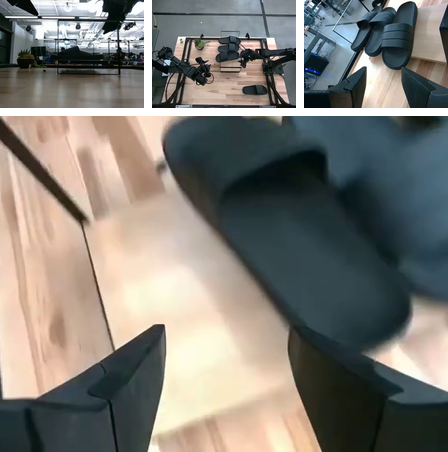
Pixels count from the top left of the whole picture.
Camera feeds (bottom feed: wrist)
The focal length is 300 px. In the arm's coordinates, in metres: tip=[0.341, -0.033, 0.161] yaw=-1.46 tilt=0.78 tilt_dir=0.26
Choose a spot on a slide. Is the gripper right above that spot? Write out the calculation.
Slide: at (308, 256)
Going straight down, the gripper lands at: (241, 376)
Offset right in the picture ~ 0.052 m
Offset up in the picture ~ 0.081 m
Picture right, in the arm's axes = (cos(yaw), sin(yaw)) = (cos(-1.46), sin(-1.46)) = (0.111, -0.994)
Picture up, in the arm's axes = (-sin(yaw), cos(yaw)) = (0.994, 0.111)
Move = offset right * picture right + offset up * picture up = 0.052 * (0.111, -0.994) + 0.081 * (0.994, 0.111) = (0.086, -0.043) m
New position = tip + move = (0.341, -0.033) + (0.086, -0.043) = (0.427, -0.076) m
Distance to move = sqrt(0.086**2 + (-0.043)**2) = 0.096 m
Lined up (within 0.02 m)? 0.096 >= 0.02, so no
